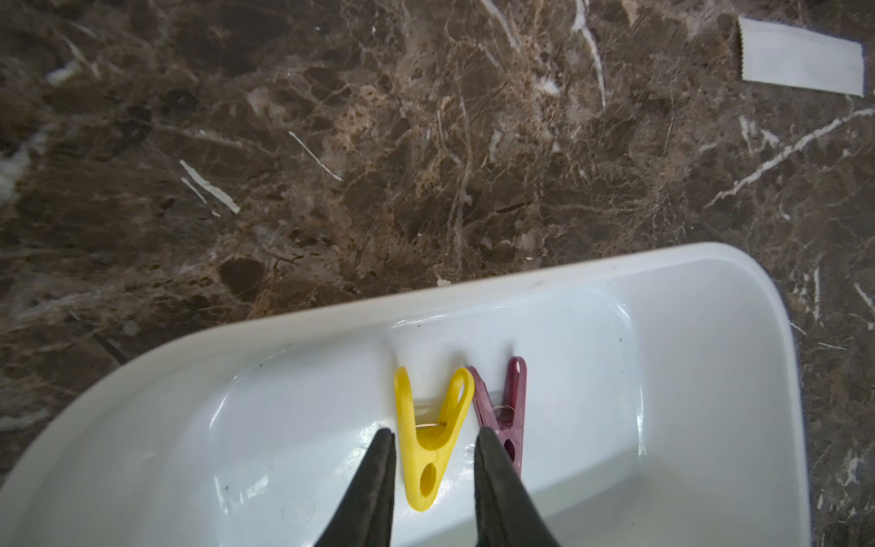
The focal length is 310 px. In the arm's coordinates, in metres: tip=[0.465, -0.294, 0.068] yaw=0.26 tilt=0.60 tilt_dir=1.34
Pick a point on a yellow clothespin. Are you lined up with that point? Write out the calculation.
Yellow clothespin: pixel (426, 455)
Spot straight below the gripper: (407, 405)
Offset right in the image ≈ 0.008 m
Offset up in the image ≈ -0.018 m
Image right, in the arm's axes = (cos(yaw), sin(yaw)) = (cos(0.26), sin(0.26)) = (0.966, 0.257)
Image up, in the arm's axes = (-sin(yaw), cos(yaw)) = (-0.257, 0.966)
Move = offset right * image right + offset up * image up = 0.008 * (0.966, 0.257) + (-0.018) * (-0.257, 0.966) = (0.012, -0.015) m
Goal = tip + move = (0.465, -0.294) + (0.012, -0.015) = (0.477, -0.309) m
Length of the move = sqrt(0.012^2 + (-0.015)^2) = 0.019 m
Lined up (within 0.02 m)? 0.019 < 0.02, so yes
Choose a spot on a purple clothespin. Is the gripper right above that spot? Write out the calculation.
Purple clothespin: pixel (508, 407)
Spot straight below the gripper: (407, 405)
Offset right in the image ≈ 0.052 m
Offset up in the image ≈ -0.008 m
Image right, in the arm's axes = (cos(yaw), sin(yaw)) = (cos(0.26), sin(0.26)) = (0.966, 0.257)
Image up, in the arm's axes = (-sin(yaw), cos(yaw)) = (-0.257, 0.966)
Move = offset right * image right + offset up * image up = 0.052 * (0.966, 0.257) + (-0.008) * (-0.257, 0.966) = (0.052, 0.006) m
Goal = tip + move = (0.465, -0.294) + (0.052, 0.006) = (0.517, -0.288) m
Length of the move = sqrt(0.052^2 + 0.006^2) = 0.052 m
Lined up (within 0.02 m)? 0.052 >= 0.02, so no
